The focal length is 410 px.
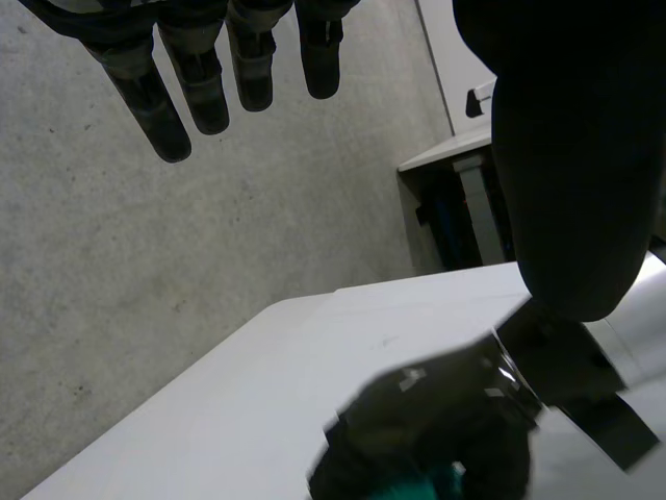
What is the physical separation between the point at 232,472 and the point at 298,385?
14.2cm

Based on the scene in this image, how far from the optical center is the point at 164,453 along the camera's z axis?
19.14 inches

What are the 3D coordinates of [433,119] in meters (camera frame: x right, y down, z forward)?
(0.569, -0.770, 2.338)

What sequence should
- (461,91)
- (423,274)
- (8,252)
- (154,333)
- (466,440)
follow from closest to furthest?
(466,440) → (8,252) → (154,333) → (423,274) → (461,91)

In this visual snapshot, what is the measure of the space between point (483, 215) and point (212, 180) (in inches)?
50.03

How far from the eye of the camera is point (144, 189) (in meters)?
0.73

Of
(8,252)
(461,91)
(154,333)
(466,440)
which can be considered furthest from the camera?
(461,91)

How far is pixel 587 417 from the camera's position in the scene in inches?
8.27

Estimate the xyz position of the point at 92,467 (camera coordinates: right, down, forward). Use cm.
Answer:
(-31.1, 27.5, 52.0)

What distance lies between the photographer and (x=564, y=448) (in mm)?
303

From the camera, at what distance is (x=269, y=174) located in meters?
1.03

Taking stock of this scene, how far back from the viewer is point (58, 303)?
0.58 metres

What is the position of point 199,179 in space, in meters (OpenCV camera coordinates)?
(-0.278, -0.152, 0.841)

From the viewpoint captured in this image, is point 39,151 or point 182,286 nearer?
point 39,151

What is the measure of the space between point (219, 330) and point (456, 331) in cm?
49.1

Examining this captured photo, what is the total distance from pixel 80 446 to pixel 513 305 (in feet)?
2.07

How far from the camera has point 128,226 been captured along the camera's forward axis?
0.70 meters

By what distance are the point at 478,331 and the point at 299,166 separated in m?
0.78

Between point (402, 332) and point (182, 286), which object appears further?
point (182, 286)

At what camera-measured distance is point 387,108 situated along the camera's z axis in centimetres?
177.5

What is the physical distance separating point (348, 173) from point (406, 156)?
598mm

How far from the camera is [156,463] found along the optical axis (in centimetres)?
47.3

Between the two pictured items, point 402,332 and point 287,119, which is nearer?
point 402,332
